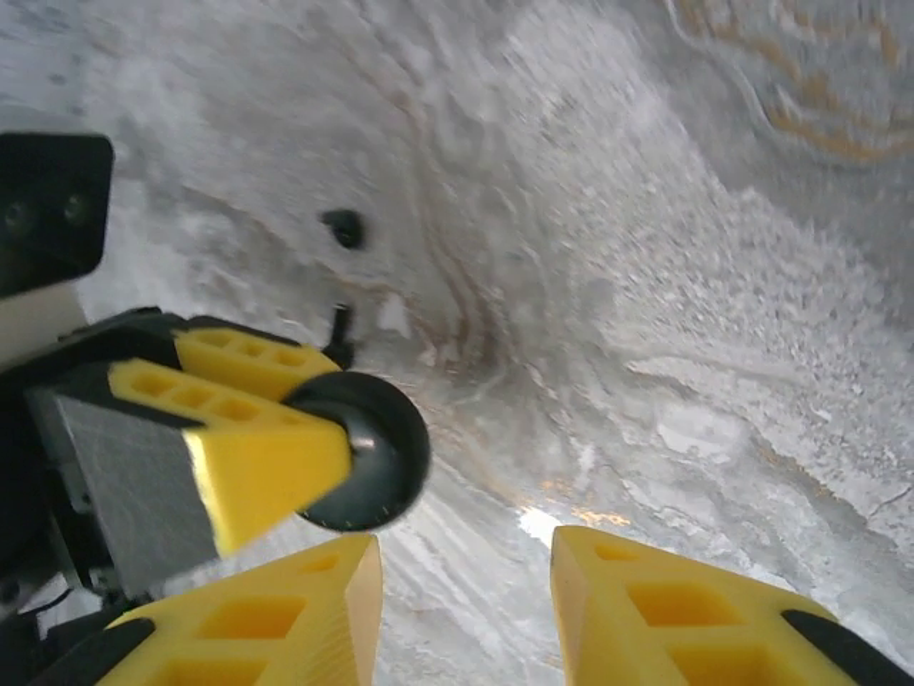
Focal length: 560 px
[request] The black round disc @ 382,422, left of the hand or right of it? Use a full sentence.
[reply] The black round disc @ 382,422 lies to the gripper's left.
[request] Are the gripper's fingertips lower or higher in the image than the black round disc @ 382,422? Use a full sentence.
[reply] The gripper's fingertips are lower in the image.
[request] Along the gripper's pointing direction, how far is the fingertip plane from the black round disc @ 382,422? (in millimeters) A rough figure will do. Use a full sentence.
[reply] In the gripper's forward direction, the gap from the tips to the black round disc @ 382,422 measures 58 mm.
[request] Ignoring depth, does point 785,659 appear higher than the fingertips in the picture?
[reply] No.
